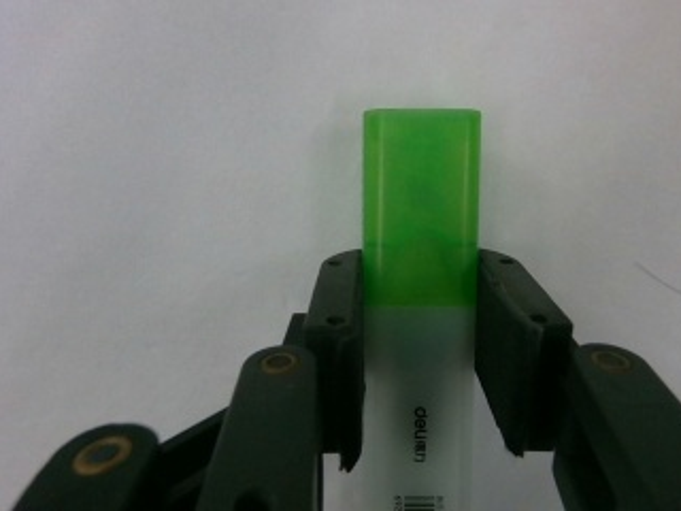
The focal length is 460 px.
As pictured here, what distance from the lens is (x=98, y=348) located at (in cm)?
11.8

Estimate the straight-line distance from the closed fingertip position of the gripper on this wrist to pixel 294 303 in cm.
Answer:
3.1

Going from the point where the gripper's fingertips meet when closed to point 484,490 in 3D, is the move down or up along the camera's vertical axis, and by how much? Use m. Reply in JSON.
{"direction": "down", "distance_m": 0.052}

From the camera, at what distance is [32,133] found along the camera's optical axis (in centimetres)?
11.5

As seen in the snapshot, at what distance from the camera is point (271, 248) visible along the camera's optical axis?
112mm

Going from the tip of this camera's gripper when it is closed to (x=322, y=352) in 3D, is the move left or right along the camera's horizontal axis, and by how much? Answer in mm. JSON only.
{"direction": "left", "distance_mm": 22}

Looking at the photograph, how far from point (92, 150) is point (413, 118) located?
8.0cm

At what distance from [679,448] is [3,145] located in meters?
0.14

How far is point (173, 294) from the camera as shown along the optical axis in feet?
0.38

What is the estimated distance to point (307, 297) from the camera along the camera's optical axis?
0.11 m

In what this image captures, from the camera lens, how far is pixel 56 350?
119 millimetres

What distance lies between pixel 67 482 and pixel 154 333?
0.218 feet

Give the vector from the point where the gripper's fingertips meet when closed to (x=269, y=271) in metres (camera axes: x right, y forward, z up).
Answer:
(-0.036, 0.001, 0.003)

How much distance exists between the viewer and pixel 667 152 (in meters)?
0.10

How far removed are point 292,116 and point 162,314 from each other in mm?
57

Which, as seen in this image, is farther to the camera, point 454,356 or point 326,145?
point 326,145

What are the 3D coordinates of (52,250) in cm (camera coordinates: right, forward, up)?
(-7.0, 11.7, 0.1)

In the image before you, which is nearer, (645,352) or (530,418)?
(530,418)

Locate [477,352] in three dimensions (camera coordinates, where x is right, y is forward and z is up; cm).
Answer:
(2.5, 8.3, -1.8)

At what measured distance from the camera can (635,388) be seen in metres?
0.06

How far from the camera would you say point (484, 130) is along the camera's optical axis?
105 mm

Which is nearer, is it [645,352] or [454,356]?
[454,356]

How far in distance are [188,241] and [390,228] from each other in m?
0.06

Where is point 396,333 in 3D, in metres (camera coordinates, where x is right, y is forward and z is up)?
(0.010, 0.082, -0.014)

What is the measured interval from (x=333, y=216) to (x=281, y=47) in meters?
0.04
